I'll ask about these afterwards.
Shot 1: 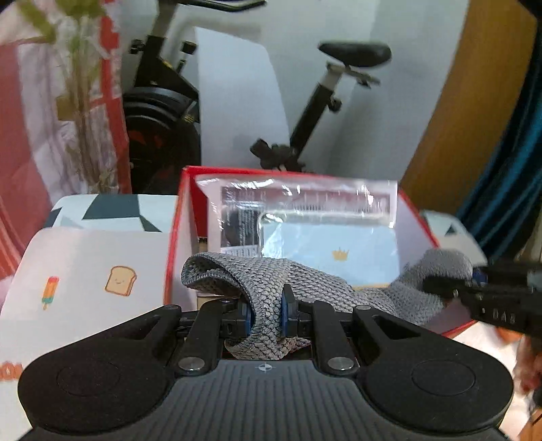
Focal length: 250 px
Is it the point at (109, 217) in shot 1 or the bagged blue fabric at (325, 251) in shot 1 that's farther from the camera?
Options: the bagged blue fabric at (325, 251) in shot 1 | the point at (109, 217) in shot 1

the point at (109, 217) in shot 1

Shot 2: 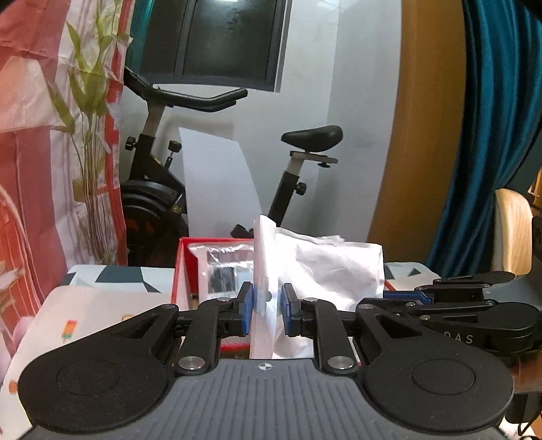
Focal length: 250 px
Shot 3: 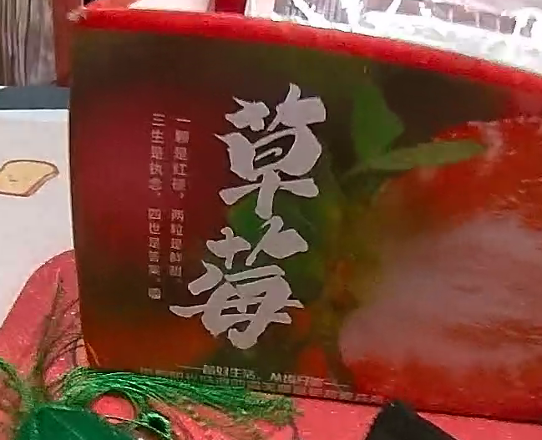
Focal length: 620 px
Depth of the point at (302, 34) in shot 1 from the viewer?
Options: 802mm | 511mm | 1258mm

802mm

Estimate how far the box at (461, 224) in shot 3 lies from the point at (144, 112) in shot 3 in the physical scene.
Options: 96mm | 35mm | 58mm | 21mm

96mm

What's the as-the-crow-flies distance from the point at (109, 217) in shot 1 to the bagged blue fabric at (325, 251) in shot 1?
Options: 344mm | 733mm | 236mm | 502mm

344mm

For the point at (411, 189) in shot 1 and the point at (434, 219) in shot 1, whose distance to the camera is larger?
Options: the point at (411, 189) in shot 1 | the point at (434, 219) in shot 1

the point at (411, 189) in shot 1

